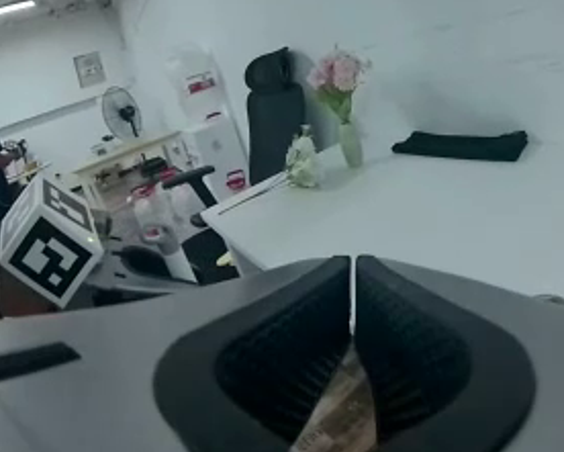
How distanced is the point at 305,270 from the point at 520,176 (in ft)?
1.963

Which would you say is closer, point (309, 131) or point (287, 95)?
point (309, 131)

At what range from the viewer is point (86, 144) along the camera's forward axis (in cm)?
509.0

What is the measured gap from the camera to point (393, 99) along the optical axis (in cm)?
83.5

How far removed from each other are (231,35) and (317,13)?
760 millimetres

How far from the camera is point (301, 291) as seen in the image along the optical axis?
0.319 ft

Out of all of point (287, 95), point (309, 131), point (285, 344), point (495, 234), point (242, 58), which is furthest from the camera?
point (242, 58)

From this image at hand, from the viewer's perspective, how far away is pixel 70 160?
16.599 feet

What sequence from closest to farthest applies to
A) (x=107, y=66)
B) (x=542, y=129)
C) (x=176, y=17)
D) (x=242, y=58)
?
(x=542, y=129) < (x=242, y=58) < (x=176, y=17) < (x=107, y=66)

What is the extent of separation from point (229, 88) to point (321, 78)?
1.313 metres

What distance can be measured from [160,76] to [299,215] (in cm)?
327.8

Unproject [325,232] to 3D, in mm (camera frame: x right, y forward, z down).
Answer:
(83, 609, 13)

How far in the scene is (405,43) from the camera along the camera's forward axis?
0.688m

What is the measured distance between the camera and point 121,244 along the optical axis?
0.341 metres

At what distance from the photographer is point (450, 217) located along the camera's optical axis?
0.496 m

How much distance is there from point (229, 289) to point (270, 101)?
49.28 inches

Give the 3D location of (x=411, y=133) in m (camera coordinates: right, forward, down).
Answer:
(0.384, 0.838, -0.260)

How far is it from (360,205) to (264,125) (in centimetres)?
82.6

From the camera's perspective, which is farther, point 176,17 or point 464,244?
point 176,17

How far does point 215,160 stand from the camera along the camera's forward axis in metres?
1.963

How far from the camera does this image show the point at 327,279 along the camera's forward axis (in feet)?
0.343

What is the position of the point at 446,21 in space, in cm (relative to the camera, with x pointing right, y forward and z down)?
(39.0, 55.6, -47.6)

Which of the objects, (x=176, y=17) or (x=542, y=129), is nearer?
(x=542, y=129)
